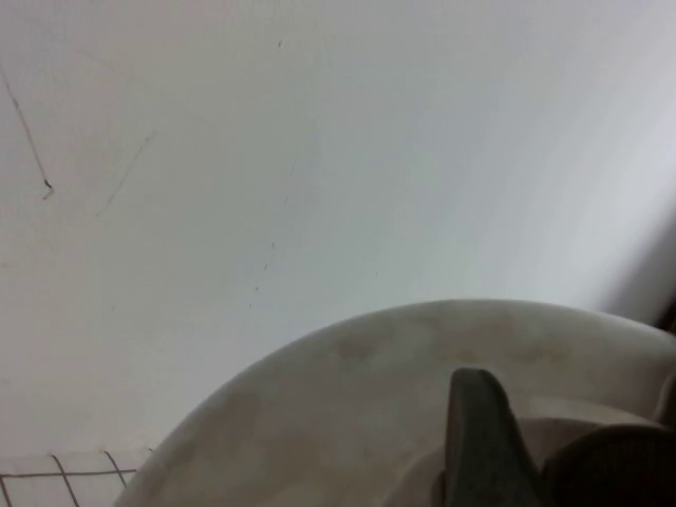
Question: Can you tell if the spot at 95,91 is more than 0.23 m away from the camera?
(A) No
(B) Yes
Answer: B

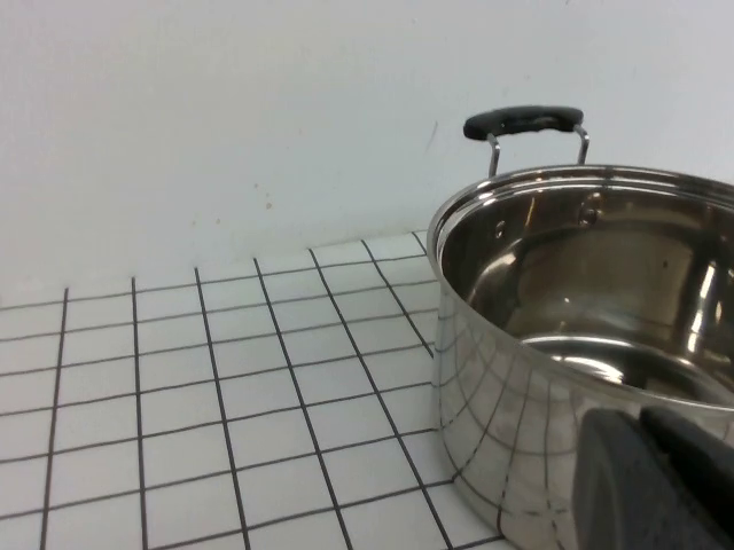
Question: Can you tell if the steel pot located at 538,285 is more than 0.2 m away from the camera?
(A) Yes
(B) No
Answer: A

